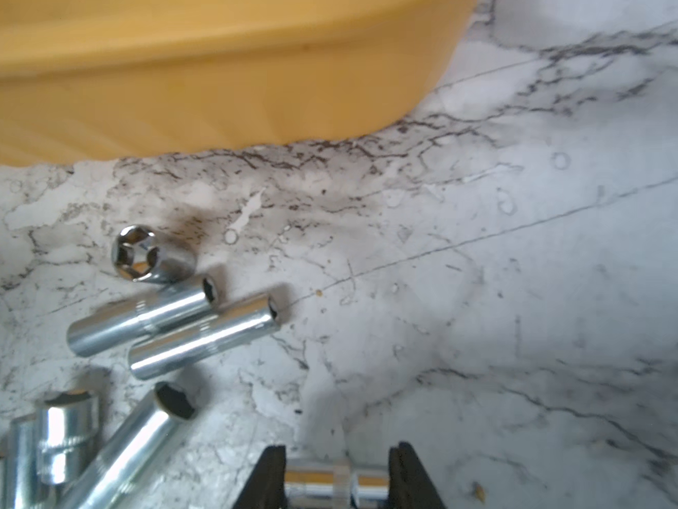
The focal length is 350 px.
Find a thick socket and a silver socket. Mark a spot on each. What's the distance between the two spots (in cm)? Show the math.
Thick socket: pixel (148, 315), depth ≈ 11.0 cm
Silver socket: pixel (248, 319), depth ≈ 10.8 cm
Difference across the image ≈ 3.2 cm
Depth difference = 11.0 - 10.8 = 0.2 cm
Straight-line distance = √(difference across the image² + depth difference²) = √(3.2² + 0.2²) = 3.2 cm
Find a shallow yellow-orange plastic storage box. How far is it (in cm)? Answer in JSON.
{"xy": [18, 68], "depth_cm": 6.2}
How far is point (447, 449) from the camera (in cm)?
10.7
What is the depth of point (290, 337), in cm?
11.5
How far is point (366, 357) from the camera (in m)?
0.112
